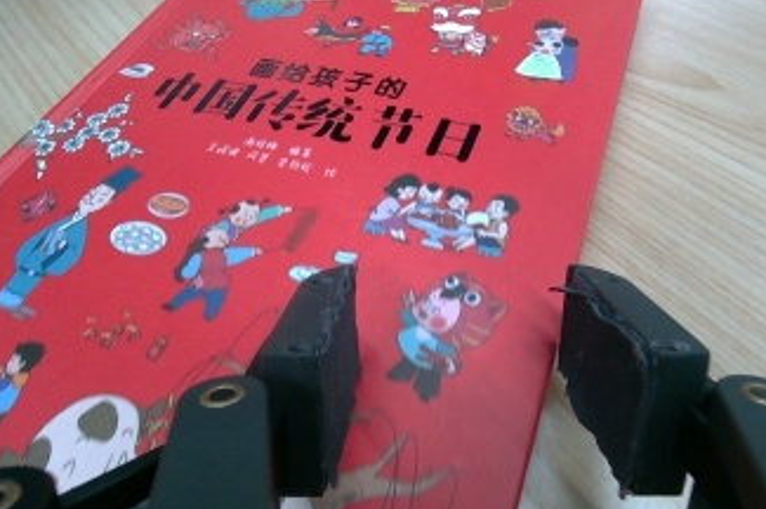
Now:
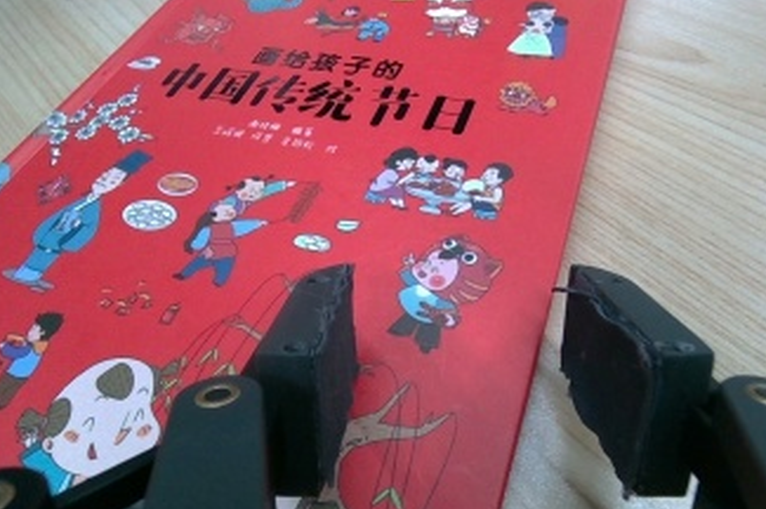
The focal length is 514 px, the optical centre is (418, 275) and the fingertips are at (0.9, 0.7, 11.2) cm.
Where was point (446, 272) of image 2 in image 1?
[448, 313]
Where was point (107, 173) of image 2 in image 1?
[95, 190]
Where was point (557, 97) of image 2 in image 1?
[566, 125]
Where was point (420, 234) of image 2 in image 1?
[421, 270]
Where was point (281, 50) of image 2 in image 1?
[280, 62]
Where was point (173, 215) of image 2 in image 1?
[163, 239]
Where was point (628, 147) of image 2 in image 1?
[637, 178]
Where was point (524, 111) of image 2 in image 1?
[531, 139]
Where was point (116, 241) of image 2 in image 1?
[103, 265]
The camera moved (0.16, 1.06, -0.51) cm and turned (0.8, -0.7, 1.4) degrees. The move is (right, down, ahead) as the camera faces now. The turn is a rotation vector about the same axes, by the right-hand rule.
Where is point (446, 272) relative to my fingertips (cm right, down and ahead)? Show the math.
In image 1: (448, 313)
Lens distortion: small
Corrected for the turn = (448, 313) rotated by (-0.8, 0.7, -1.4) degrees = (455, 319)
Shift in y = 319 - 272 = 47 px
Pixels from centre = 319 - 275 = 44 px
Depth = (focal length · move down - pixels from centre · move ahead) / shift = (514 · 1.06 - 44 · (-0.51)) / 47 = (544.84 - (-22.44)) / 47 = 567.28 / 47 = 12.1 cm
Right of the camera = (x - centre x) · depth / focal length = (446 - 418) · 12.1 / 514 = 0.7 cm
Down from the camera = (y - centre y) · depth / focal length = (272 - 275) · 12.1 / 514 = -0.1 cm
From the fingertips = (right, down, depth) - fingertips = (0.7, -0.1, 12.1) - (0.9, 0.7, 11.2) = (-0.2, -0.8, 0.9) cm
Would the fingertips close on that exact spot? maybe
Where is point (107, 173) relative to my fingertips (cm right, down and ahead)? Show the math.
In image 1: (95, 190)
Lens distortion: small
Corrected for the turn = (95, 190) rotated by (-0.8, 0.7, -1.4) degrees = (102, 206)
Shift in y = 206 - 173 = 33 px
Pixels from centre = 206 - 275 = -69 px
Depth = (focal length · move down - pixels from centre · move ahead) / shift = (514 · 1.06 - (-69) · (-0.51)) / 33 = (544.84 - 35.19) / 33 = 509.65 / 33 = 15.4 cm
Right of the camera = (x - centre x) · depth / focal length = (107 - 418) · 15.4 / 514 = -9.3 cm
Down from the camera = (y - centre y) · depth / focal length = (173 - 275) · 15.4 / 514 = -3.1 cm
From the fingertips = (right, down, depth) - fingertips = (-9.3, -3.1, 15.4) - (0.9, 0.7, 11.2) = (-10.2, -3.8, 4.2) cm
Would the fingertips close on that exact spot? no
